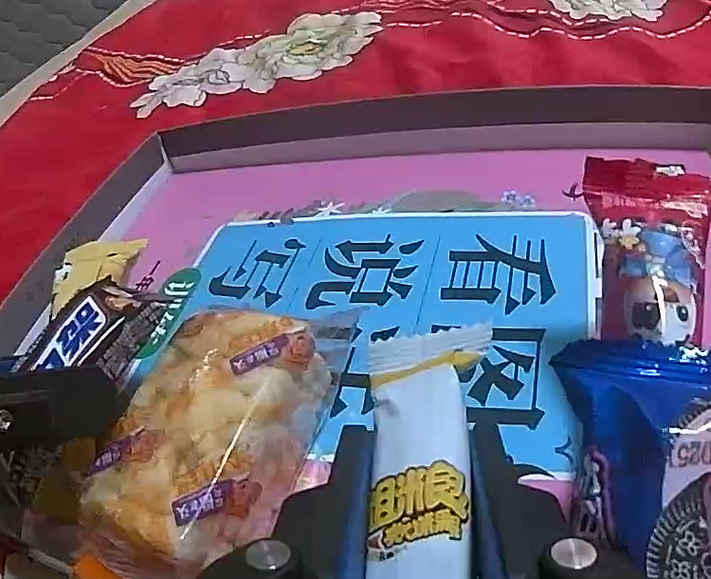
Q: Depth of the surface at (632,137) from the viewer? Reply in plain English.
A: 234 mm from the camera.
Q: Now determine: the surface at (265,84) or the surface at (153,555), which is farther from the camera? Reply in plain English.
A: The surface at (265,84) is further away.
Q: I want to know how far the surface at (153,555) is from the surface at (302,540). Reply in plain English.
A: Somewhere around 65 mm.
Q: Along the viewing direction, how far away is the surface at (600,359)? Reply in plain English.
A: 104 mm from the camera.
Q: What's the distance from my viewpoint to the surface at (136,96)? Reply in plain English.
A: 447 mm or so.
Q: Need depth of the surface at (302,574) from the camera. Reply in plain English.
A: Approximately 78 mm.
